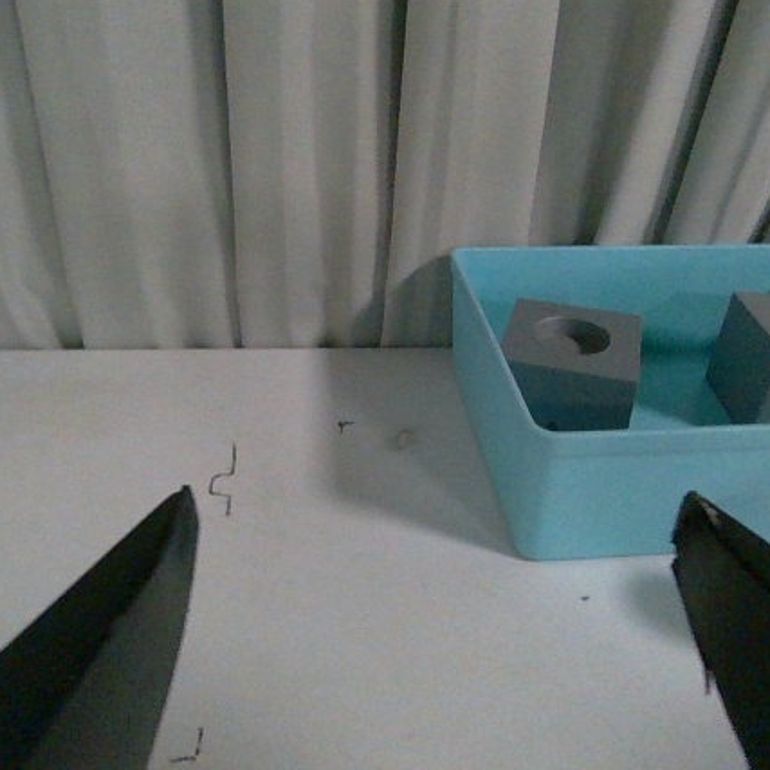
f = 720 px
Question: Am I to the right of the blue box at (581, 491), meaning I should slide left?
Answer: no

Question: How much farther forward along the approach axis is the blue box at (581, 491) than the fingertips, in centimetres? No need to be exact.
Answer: 22 centimetres

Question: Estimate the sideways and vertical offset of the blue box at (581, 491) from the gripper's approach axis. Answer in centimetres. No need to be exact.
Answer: right by 11 centimetres; down by 19 centimetres

